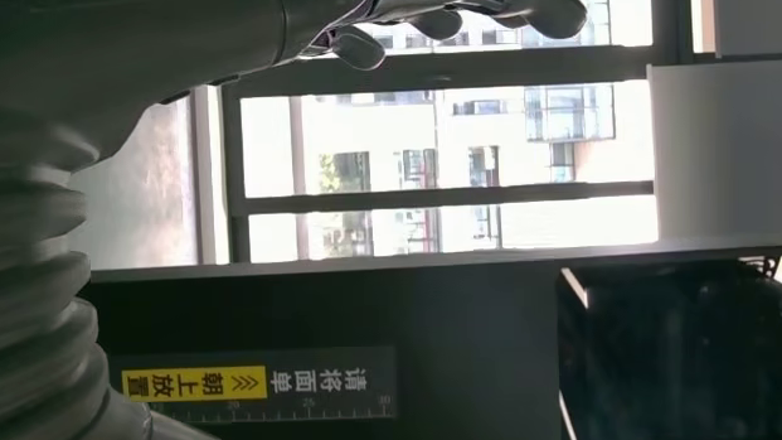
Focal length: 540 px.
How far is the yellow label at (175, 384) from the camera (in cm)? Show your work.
Physical span ≈ 8.2 cm
Opposite edges: (122, 386), (266, 382)
Span in the image = sqrt((266 - 122)^2 + (386 - 382)^2) = 144 px
Distance from the camera = focal length * physical span / span in the image = 540 * 8.2 / 144 = 30.8 cm
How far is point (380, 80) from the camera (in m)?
1.995
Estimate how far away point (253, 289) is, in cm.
30.6
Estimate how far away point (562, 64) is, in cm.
195.7
